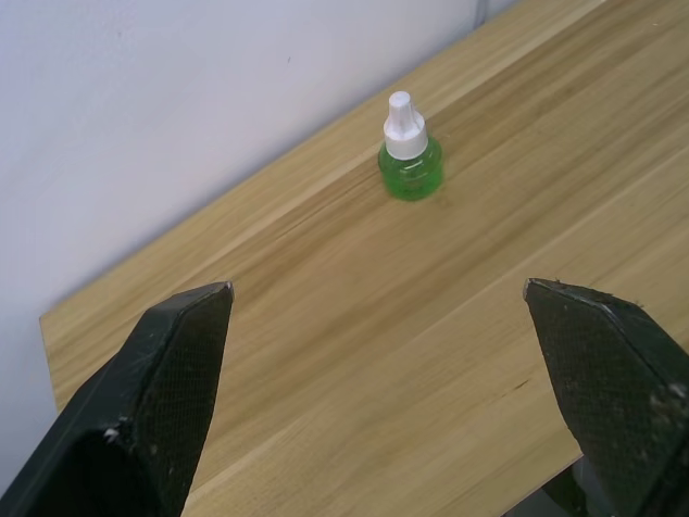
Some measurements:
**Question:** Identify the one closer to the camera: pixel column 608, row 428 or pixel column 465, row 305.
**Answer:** Pixel column 608, row 428.

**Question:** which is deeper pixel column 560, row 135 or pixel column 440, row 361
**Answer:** Pixel column 560, row 135.

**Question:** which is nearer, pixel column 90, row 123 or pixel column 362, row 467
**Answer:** Pixel column 362, row 467.

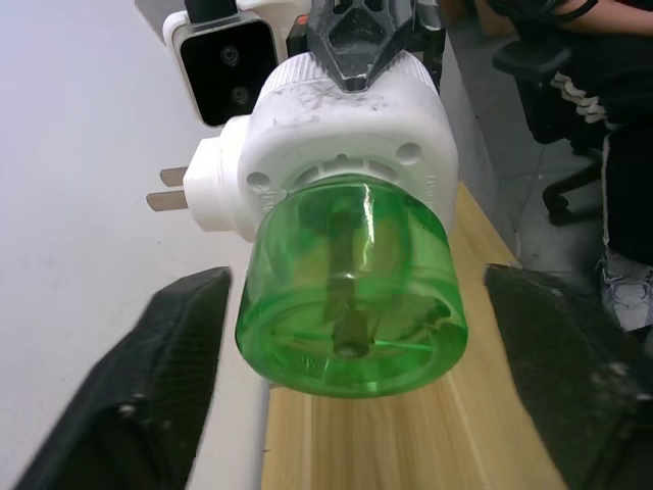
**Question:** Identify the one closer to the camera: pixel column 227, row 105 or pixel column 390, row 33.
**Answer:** Pixel column 390, row 33.

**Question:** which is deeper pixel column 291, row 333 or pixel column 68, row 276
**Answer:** Pixel column 68, row 276.

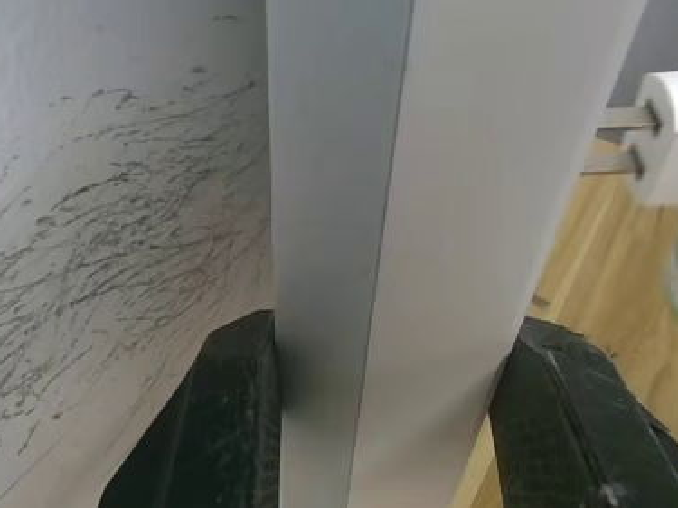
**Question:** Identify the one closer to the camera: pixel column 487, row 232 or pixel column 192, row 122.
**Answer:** Pixel column 487, row 232.

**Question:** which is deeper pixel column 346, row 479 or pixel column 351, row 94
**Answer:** Pixel column 346, row 479.

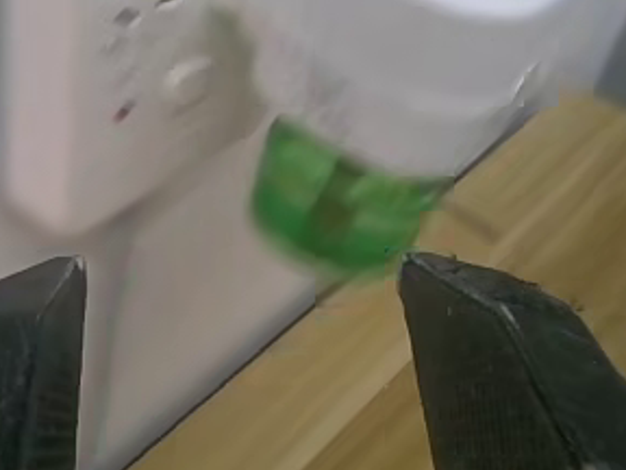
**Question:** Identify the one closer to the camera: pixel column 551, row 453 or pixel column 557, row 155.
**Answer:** Pixel column 551, row 453.

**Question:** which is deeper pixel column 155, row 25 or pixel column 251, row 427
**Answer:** Pixel column 251, row 427.

